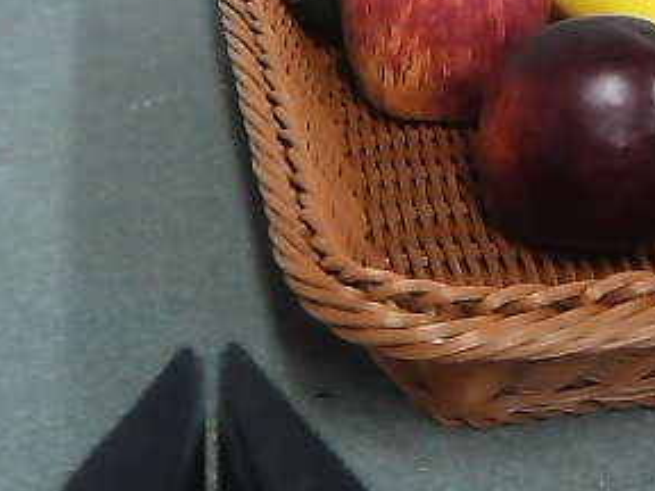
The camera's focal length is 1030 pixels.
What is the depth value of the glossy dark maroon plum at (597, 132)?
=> Around 27 centimetres.
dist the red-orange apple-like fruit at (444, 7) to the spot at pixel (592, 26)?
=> Around 5 centimetres.
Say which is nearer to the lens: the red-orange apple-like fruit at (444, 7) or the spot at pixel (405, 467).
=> The spot at pixel (405, 467).
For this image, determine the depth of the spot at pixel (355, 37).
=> Around 35 centimetres.
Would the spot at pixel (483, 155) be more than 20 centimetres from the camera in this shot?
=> Yes.
